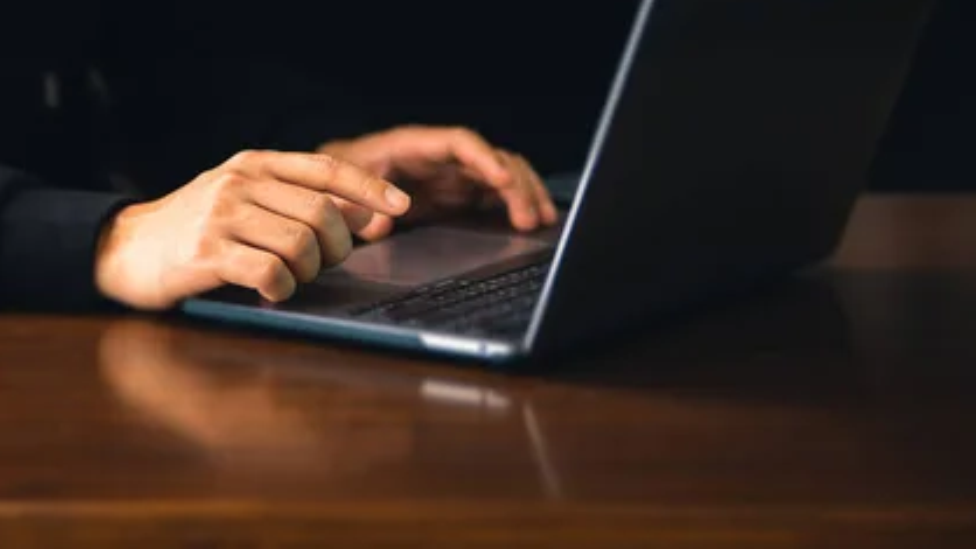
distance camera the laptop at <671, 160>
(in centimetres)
Somewhere near 161.0 centimetres.
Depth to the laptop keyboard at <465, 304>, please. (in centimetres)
Close to 170.8 centimetres.
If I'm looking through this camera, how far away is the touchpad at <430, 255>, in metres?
Estimated at 1.851 metres.
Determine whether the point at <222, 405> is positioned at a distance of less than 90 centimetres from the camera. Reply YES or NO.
NO
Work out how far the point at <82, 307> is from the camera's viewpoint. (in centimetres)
The camera is 176.5 centimetres from the point at <82, 307>.
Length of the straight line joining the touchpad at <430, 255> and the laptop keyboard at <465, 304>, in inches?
I'd say 5.7 inches.
